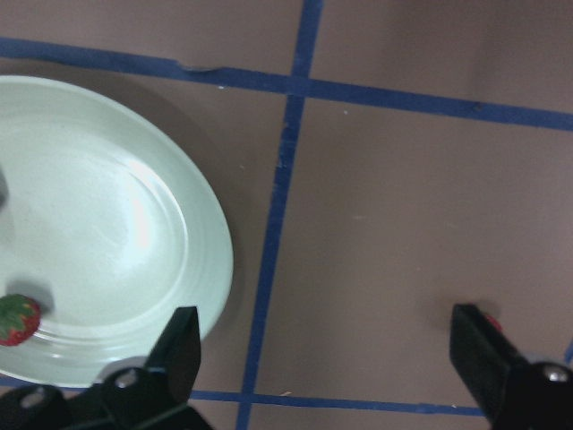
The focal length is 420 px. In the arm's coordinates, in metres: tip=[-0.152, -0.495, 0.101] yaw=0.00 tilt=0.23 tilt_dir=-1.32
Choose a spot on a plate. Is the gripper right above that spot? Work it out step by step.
Plate: pixel (116, 239)
Spot straight below the gripper: (306, 208)
Offset right in the picture ≈ -0.113 m
Offset up in the picture ≈ -0.013 m
Picture right, in the arm's axes = (cos(yaw), sin(yaw)) = (cos(0.00), sin(0.00)) = (1.000, 0.000)
Picture up, in the arm's axes = (-sin(yaw), cos(yaw)) = (0.000, 1.000)
Move = offset right * picture right + offset up * picture up = -0.113 * (1.000, 0.000) + (-0.013) * (0.000, 1.000) = (-0.113, -0.013) m
New position = tip + move = (-0.152, -0.495) + (-0.113, -0.013) = (-0.265, -0.508) m
Length of the move = sqrt((-0.113)^2 + (-0.013)^2) = 0.114 m
Lined up (within 0.02 m)? 0.114 >= 0.02, so no
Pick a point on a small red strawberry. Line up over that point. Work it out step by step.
Small red strawberry: pixel (19, 309)
Spot straight below the gripper: (306, 208)
Offset right in the picture ≈ -0.173 m
Offset up in the picture ≈ -0.051 m
Picture right, in the arm's axes = (cos(yaw), sin(yaw)) = (cos(0.00), sin(0.00)) = (1.000, 0.000)
Picture up, in the arm's axes = (-sin(yaw), cos(yaw)) = (0.000, 1.000)
Move = offset right * picture right + offset up * picture up = -0.173 * (1.000, 0.000) + (-0.051) * (0.000, 1.000) = (-0.173, -0.051) m
New position = tip + move = (-0.152, -0.495) + (-0.173, -0.051) = (-0.325, -0.546) m
Length of the move = sqrt((-0.173)^2 + (-0.051)^2) = 0.180 m
Lined up before moving (within 0.02 m)? 0.180 >= 0.02, so no
